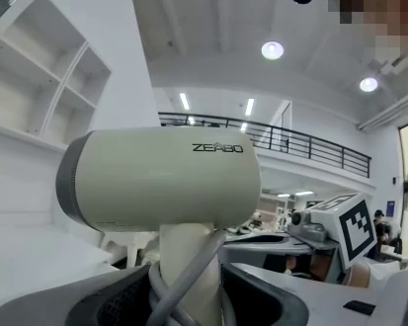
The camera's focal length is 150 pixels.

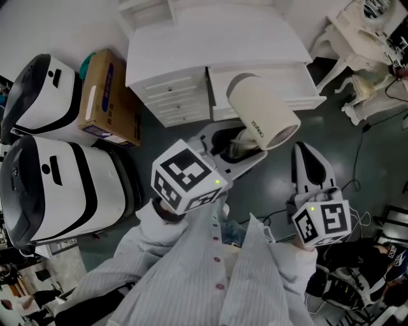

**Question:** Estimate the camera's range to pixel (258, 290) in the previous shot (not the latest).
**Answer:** The depth is 6.2 centimetres.

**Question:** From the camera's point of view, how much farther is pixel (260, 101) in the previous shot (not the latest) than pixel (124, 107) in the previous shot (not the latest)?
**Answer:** Just about 363.7 centimetres.

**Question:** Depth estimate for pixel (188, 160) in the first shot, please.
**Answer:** Somewhere near 9.1 centimetres.

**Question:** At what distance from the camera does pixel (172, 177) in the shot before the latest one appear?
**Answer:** That's 8.6 centimetres.

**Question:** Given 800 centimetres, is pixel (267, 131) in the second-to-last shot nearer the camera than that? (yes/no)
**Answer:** yes

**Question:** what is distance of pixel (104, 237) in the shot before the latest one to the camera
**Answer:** I'd estimate 119.5 centimetres.

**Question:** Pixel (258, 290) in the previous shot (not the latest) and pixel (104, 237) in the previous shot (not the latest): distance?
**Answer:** About 168.4 centimetres.

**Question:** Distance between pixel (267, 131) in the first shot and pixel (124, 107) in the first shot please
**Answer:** Roughly 445.0 centimetres in a straight line.

